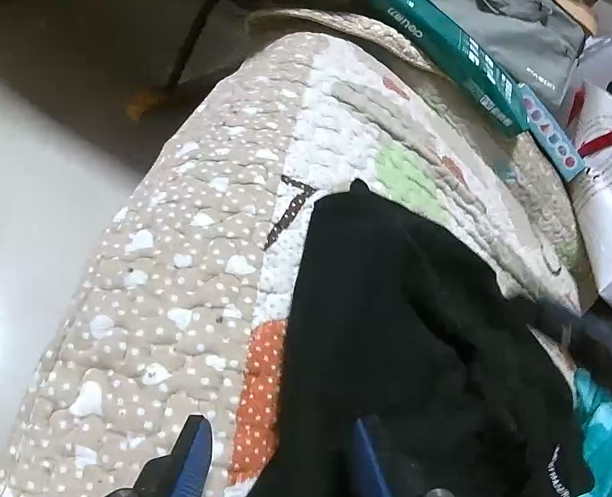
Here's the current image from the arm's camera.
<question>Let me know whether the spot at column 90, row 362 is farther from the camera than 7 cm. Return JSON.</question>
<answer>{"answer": true}</answer>
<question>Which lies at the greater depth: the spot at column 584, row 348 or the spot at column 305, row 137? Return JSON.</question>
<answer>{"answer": "spot at column 305, row 137"}</answer>
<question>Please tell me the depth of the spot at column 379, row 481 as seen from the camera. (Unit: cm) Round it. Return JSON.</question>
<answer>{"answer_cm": 8}</answer>
